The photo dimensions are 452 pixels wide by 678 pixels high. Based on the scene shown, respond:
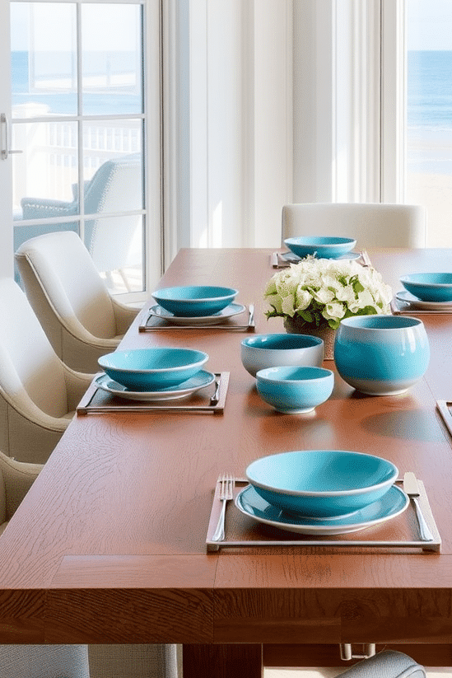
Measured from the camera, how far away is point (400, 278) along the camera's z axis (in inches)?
124

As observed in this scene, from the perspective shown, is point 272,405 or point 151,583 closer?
point 151,583

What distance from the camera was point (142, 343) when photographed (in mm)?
2537

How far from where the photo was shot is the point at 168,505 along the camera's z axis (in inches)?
63.5

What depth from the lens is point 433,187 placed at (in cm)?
509

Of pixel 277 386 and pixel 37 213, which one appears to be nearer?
pixel 277 386

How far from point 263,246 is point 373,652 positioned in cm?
256

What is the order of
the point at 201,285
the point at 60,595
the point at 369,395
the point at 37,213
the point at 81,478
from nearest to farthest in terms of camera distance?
the point at 60,595
the point at 81,478
the point at 369,395
the point at 201,285
the point at 37,213

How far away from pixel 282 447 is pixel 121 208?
10.7 feet

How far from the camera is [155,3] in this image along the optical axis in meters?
4.91

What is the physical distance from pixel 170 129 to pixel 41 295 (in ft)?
6.08

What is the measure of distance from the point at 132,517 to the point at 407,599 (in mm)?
395

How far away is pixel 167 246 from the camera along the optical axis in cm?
507

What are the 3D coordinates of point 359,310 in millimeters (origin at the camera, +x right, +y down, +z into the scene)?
(250, -52, 2266)

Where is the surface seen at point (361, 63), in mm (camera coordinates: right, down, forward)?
(578, -1176, 5095)

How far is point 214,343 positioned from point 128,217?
2524mm

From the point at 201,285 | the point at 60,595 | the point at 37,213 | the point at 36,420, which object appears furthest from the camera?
the point at 37,213

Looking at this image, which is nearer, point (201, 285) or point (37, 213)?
point (201, 285)

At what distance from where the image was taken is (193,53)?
487 centimetres

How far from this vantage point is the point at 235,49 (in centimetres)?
501

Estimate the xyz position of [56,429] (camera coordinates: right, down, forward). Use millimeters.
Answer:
(-352, 187, 2571)

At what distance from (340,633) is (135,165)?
3.80m

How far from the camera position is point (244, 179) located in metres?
5.12
